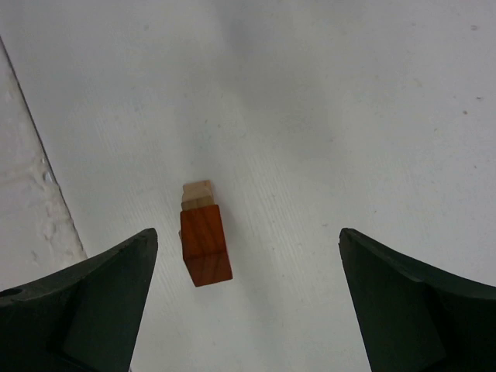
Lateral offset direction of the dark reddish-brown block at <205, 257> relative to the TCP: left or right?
left
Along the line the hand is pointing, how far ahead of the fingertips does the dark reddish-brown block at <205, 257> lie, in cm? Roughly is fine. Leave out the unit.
1
